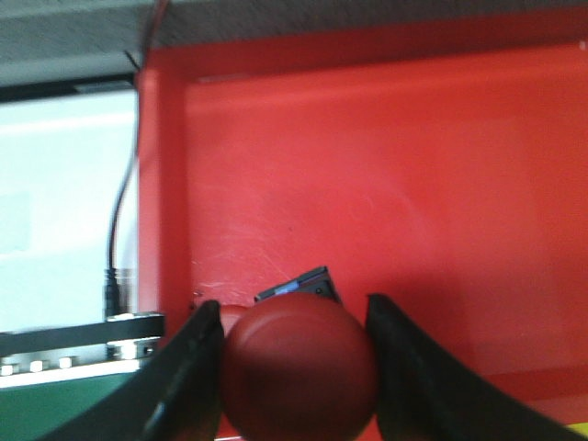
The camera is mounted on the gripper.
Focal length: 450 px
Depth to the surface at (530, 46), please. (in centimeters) 31.5 centimeters
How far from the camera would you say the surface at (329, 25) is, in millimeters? 263 millimeters
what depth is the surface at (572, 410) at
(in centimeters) 23.6 centimeters
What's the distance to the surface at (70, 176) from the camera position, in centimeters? 30.8 centimeters
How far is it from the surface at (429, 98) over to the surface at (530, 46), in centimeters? 7.9 centimeters
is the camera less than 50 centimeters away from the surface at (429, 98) yep
